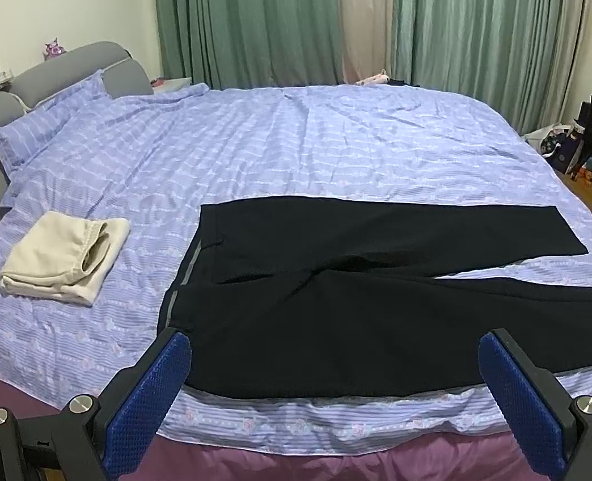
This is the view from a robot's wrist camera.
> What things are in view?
A bed with a patterned sheet, black trousers, a folded cream garment, curtains, a pillow and two blue-padded gripper fingers are in view.
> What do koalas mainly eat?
Koalas mainly eat eucalyptus leaves.
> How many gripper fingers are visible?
Two gripper fingers
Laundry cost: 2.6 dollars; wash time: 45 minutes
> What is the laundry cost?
The laundry cost is 2.6 dollars.
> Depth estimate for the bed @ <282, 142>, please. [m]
1.06 meters
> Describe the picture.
Black trousers are spread out on a bed beside a folded cream garment, with curtains behind and two gripper fingers in the foreground.
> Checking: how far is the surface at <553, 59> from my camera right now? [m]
1.90 meters
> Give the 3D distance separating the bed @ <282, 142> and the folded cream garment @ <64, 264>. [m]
0.72 meters
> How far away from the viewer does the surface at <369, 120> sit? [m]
1.21 meters
